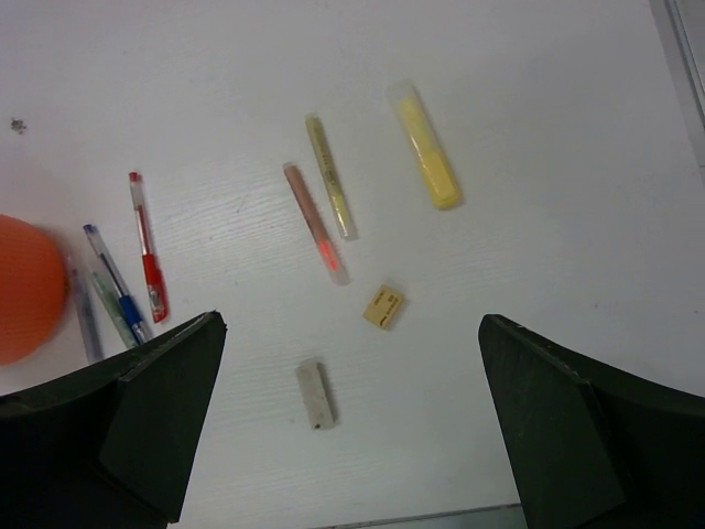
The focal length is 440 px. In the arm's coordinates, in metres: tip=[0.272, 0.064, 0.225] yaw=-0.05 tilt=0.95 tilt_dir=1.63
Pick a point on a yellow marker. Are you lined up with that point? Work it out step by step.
Yellow marker: at (426, 149)
Spot straight below the gripper: (394, 309)
Gap right in the image: about 0.029 m
Gap up in the image: about 0.134 m
Image right, in the arm's axes = (cos(yaw), sin(yaw)) = (cos(-0.05), sin(-0.05)) = (0.999, -0.050)
Image up, in the arm's axes = (-sin(yaw), cos(yaw)) = (0.050, 0.999)
Move = gap right * image right + gap up * image up = 0.029 * (0.999, -0.050) + 0.134 * (0.050, 0.999) = (0.036, 0.132) m
Target = tip + move = (0.272, 0.064) + (0.036, 0.132) = (0.308, 0.196) m
Distance to move = sqrt(0.036^2 + 0.132^2) = 0.137 m
Lined up (within 0.02 m)? 0.137 >= 0.02, so no
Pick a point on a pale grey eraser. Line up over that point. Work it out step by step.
Pale grey eraser: at (315, 393)
Spot straight below the gripper: (394, 309)
Gap right in the image: about -0.068 m
Gap up in the image: about -0.071 m
Image right, in the arm's axes = (cos(yaw), sin(yaw)) = (cos(-0.05), sin(-0.05)) = (0.999, -0.050)
Image up, in the arm's axes = (-sin(yaw), cos(yaw)) = (0.050, 0.999)
Move = gap right * image right + gap up * image up = -0.068 * (0.999, -0.050) + (-0.071) * (0.050, 0.999) = (-0.071, -0.068) m
Target = tip + move = (0.272, 0.064) + (-0.071, -0.068) = (0.201, -0.004) m
Distance to move = sqrt((-0.071)^2 + (-0.068)^2) = 0.098 m
Lined up before moving (within 0.02 m)? 0.098 >= 0.02, so no
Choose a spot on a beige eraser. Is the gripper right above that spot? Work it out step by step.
Beige eraser: at (382, 306)
Spot straight below the gripper: (394, 309)
Gap right in the image: about -0.010 m
Gap up in the image: about 0.001 m
Image right, in the arm's axes = (cos(yaw), sin(yaw)) = (cos(-0.05), sin(-0.05)) = (0.999, -0.050)
Image up, in the arm's axes = (-sin(yaw), cos(yaw)) = (0.050, 0.999)
Move = gap right * image right + gap up * image up = -0.010 * (0.999, -0.050) + 0.001 * (0.050, 0.999) = (-0.010, 0.001) m
Target = tip + move = (0.272, 0.064) + (-0.010, 0.001) = (0.262, 0.065) m
Distance to move = sqrt((-0.010)^2 + 0.001^2) = 0.010 m
Lined up (within 0.02 m)? 0.010 < 0.02, so yes
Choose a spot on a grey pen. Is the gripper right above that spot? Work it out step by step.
Grey pen: at (84, 314)
Spot straight below the gripper: (394, 309)
Gap right in the image: about -0.301 m
Gap up in the image: about -0.005 m
Image right, in the arm's axes = (cos(yaw), sin(yaw)) = (cos(-0.05), sin(-0.05)) = (0.999, -0.050)
Image up, in the arm's axes = (-sin(yaw), cos(yaw)) = (0.050, 0.999)
Move = gap right * image right + gap up * image up = -0.301 * (0.999, -0.050) + (-0.005) * (0.050, 0.999) = (-0.301, 0.010) m
Target = tip + move = (0.272, 0.064) + (-0.301, 0.010) = (-0.029, 0.074) m
Distance to move = sqrt((-0.301)^2 + 0.010^2) = 0.301 m
Lined up (within 0.02 m)? 0.301 >= 0.02, so no
